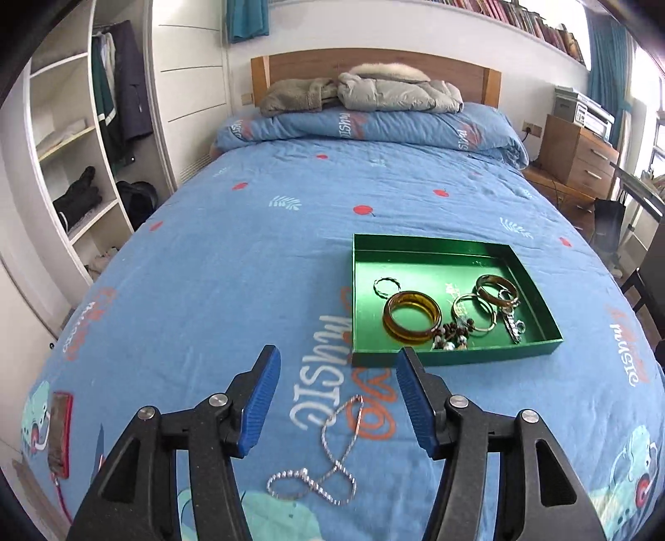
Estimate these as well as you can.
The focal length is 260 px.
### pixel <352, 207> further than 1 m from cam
No

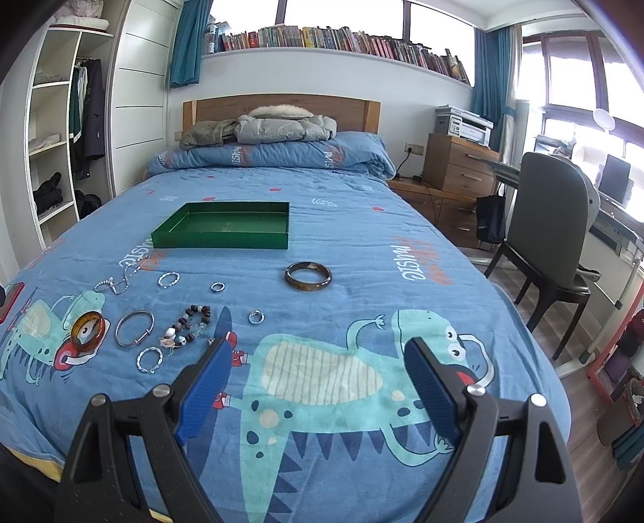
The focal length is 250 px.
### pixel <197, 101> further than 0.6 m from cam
Yes

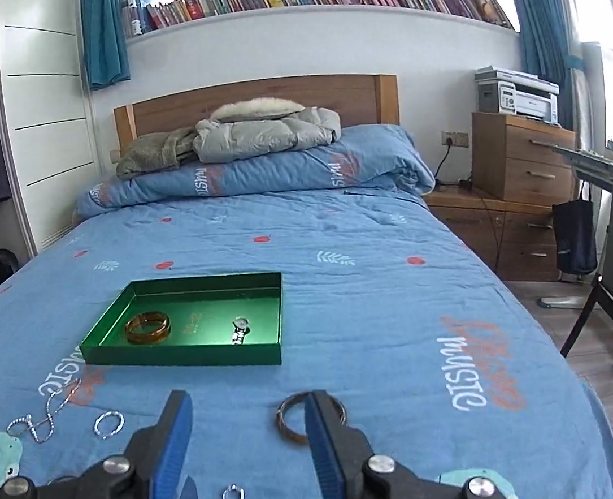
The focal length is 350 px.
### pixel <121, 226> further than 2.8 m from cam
No

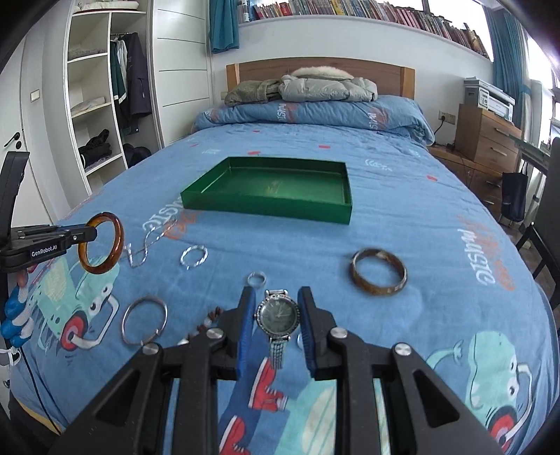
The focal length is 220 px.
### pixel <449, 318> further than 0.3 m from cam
No

